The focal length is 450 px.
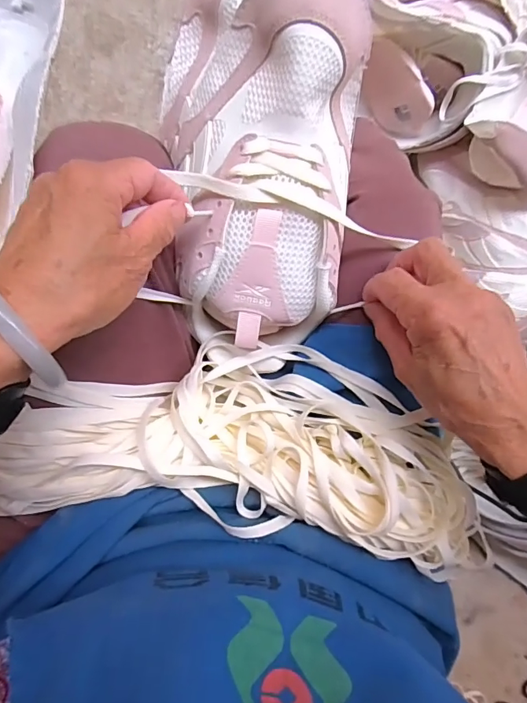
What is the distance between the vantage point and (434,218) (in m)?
0.34

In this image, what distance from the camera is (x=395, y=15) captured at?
52.9 cm

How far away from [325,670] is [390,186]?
0.31 m

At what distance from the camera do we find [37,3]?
28.9 centimetres

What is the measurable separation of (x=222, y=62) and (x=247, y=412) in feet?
0.76

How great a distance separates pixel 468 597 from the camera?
2.594 ft

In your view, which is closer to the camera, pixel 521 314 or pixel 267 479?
pixel 267 479

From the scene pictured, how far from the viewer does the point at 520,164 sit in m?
0.56

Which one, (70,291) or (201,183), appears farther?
(201,183)

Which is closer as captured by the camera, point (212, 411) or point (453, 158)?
point (212, 411)

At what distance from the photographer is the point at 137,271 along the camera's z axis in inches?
8.67

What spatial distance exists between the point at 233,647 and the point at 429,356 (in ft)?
0.59

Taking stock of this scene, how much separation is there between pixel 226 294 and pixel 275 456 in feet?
0.39

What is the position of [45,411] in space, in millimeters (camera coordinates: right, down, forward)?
(-142, 39, 289)

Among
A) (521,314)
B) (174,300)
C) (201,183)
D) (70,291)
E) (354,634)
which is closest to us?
(70,291)

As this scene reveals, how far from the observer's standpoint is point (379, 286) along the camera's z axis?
0.923ft

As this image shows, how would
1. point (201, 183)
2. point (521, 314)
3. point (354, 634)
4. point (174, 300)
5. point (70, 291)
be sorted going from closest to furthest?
point (70, 291)
point (354, 634)
point (201, 183)
point (174, 300)
point (521, 314)

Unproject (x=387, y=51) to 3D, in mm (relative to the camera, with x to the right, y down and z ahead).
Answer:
(151, -368, 566)

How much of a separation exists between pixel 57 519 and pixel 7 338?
16.6 cm

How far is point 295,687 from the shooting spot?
8.34 inches

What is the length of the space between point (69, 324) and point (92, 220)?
0.05 meters

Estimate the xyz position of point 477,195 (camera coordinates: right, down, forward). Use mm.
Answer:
(300, -218, 644)

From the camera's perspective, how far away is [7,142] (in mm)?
297
